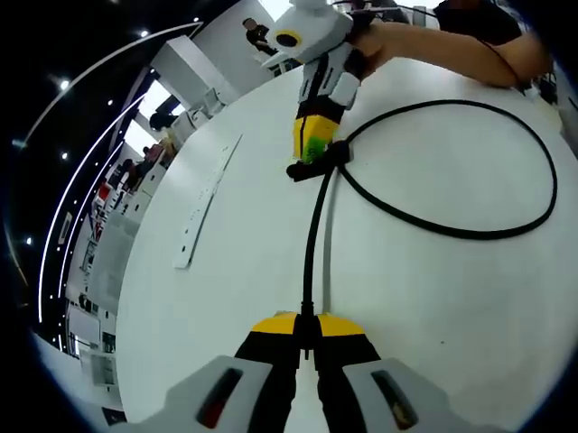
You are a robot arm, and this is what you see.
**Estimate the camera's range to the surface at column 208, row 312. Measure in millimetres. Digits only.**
175

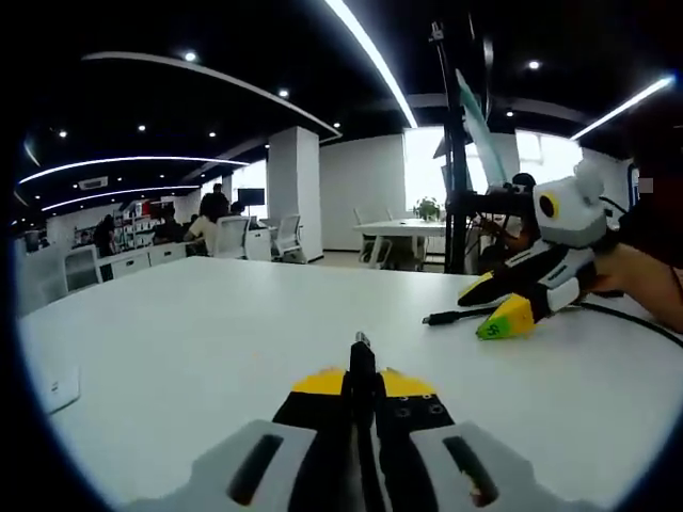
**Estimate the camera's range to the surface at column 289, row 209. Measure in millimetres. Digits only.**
3847

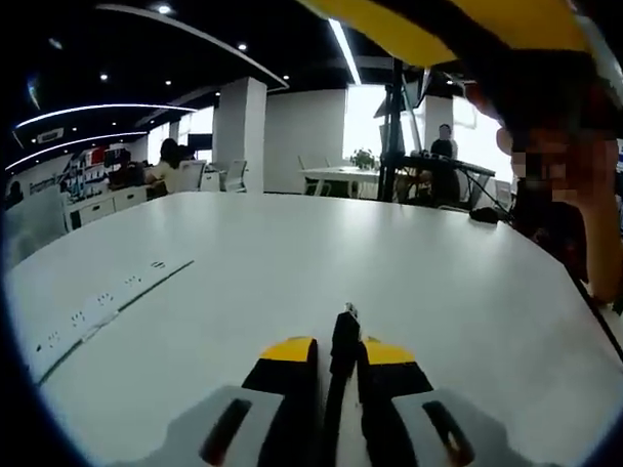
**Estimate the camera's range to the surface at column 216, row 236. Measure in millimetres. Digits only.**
320

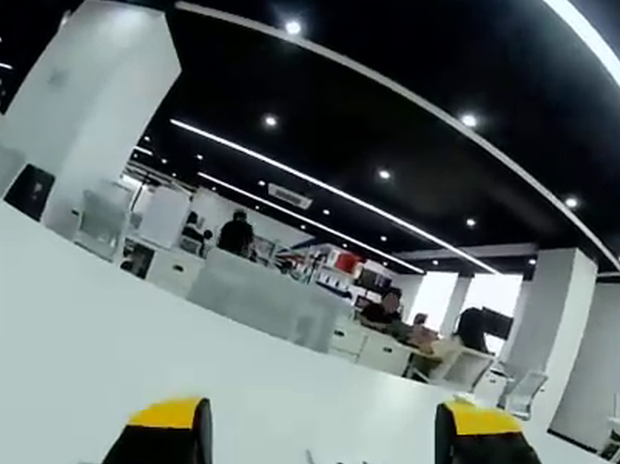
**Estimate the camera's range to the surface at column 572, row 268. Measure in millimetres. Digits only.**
3164

